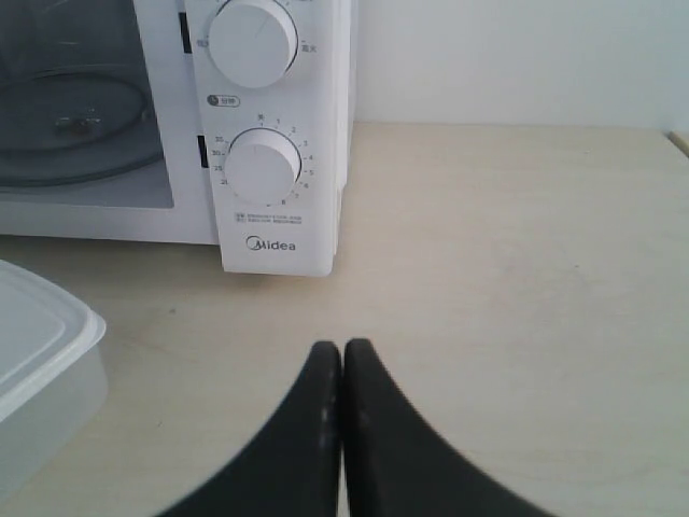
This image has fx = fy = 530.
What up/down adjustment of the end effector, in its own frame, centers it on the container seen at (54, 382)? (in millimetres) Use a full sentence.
The up/down move of the end effector in its own frame that lines it up with the container seen at (54, 382) is 96 mm down.
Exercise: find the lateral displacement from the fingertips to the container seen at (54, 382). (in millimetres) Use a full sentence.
Laterally, the container seen at (54, 382) lies away from the gripper tips by 147 mm left.
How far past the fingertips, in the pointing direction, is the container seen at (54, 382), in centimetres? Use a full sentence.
The container seen at (54, 382) lies ahead of the gripper tips, along the gripper axis, by 13.3 cm.
